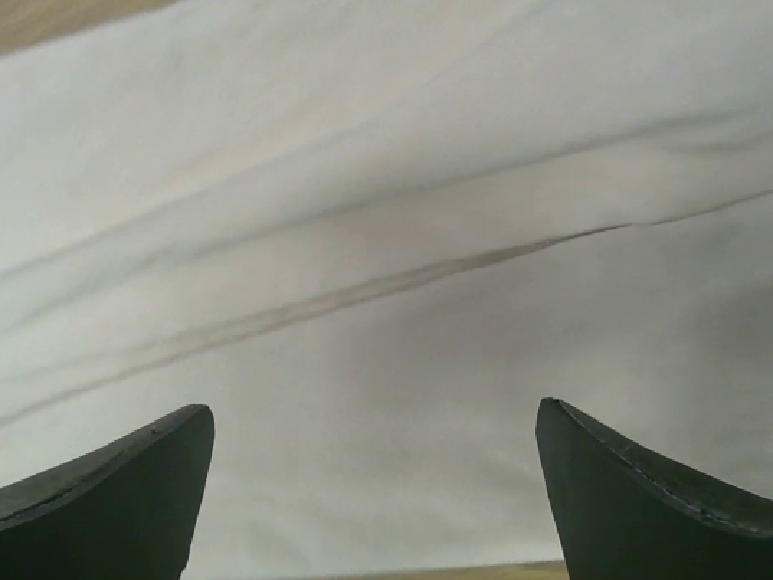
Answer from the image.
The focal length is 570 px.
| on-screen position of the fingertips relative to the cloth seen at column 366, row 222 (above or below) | Below. |
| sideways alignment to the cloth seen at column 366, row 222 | 4 millimetres to the left. |
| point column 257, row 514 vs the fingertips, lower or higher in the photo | Lower. |
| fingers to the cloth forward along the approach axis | 76 millimetres. |
